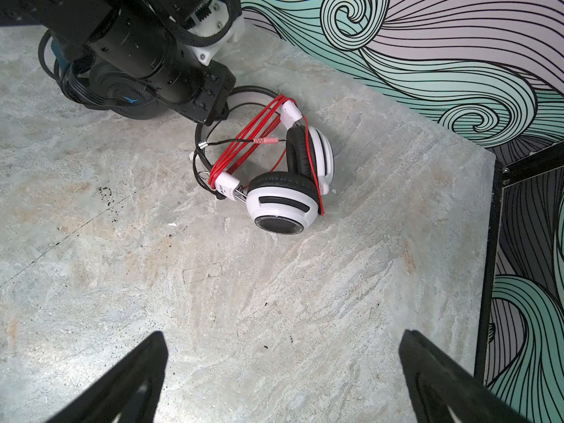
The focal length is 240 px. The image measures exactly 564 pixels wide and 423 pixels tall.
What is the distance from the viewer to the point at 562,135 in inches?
17.59

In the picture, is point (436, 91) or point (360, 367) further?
point (436, 91)

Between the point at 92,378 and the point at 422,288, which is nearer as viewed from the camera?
the point at 92,378

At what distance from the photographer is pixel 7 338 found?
11.68 inches

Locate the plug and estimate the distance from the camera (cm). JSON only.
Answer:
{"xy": [265, 140], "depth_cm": 33.8}

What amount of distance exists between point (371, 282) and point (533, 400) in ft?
0.945

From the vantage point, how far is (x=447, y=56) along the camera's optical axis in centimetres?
42.4

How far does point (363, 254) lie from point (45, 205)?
48.6 centimetres

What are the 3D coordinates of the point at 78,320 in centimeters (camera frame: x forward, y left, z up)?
(31.4, 26.4, -13.3)

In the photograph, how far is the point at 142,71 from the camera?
0.212m

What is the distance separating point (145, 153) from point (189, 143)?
69mm

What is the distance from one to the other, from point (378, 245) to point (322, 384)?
0.220 m

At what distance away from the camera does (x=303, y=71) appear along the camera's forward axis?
48.7 centimetres

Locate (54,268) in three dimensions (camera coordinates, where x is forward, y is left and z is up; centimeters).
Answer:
(32.4, 30.6, -7.2)

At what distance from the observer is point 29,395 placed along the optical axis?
0.941 feet

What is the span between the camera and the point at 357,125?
477 millimetres

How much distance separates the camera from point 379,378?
358mm
